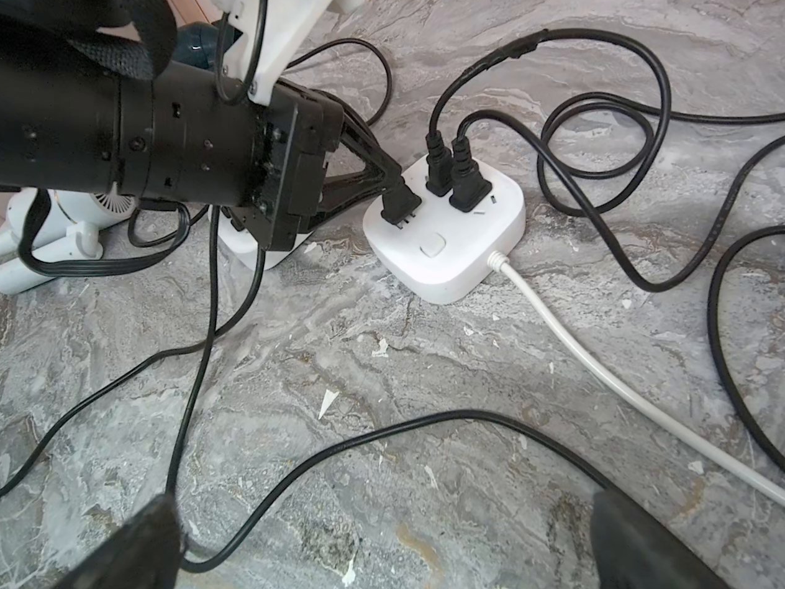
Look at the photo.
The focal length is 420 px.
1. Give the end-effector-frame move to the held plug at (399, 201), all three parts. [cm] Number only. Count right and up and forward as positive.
[+0.5, +0.5, +21.8]
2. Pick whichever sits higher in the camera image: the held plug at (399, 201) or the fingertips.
the held plug at (399, 201)
